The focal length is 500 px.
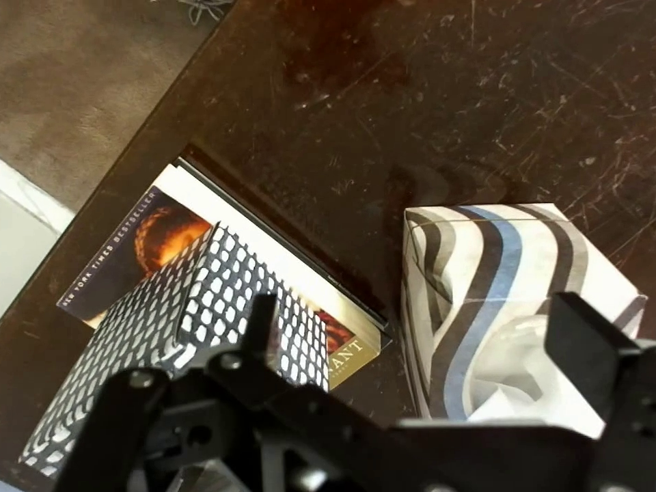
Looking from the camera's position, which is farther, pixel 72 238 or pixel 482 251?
pixel 72 238

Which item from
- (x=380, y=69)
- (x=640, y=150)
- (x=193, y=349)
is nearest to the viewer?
(x=193, y=349)

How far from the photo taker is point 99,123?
1118mm

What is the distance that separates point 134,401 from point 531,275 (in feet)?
0.807

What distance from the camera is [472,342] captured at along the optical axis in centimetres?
28.4

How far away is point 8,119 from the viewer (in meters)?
1.112

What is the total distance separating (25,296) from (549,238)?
408 mm

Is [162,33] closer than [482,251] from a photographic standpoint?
No

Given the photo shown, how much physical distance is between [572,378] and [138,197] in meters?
0.324

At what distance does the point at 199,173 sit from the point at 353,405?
265 mm

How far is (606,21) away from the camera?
32.5cm

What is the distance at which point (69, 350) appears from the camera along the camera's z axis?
1.452 ft

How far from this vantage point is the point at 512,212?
14.35 inches

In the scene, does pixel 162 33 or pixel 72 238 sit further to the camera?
pixel 162 33

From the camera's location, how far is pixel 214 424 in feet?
0.372

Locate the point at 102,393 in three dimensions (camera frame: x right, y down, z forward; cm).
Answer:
(-4.6, 3.0, 10.2)

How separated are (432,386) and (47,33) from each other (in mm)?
1101

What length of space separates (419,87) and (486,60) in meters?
0.047

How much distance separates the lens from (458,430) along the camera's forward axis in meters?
0.095

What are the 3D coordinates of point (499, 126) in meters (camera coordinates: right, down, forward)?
(0.122, -0.084, 0.357)

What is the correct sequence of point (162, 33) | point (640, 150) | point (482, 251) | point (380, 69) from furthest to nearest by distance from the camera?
point (162, 33) > point (640, 150) > point (380, 69) > point (482, 251)

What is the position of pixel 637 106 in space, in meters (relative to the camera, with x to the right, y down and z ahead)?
(0.214, -0.097, 0.351)

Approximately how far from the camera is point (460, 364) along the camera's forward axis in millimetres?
291
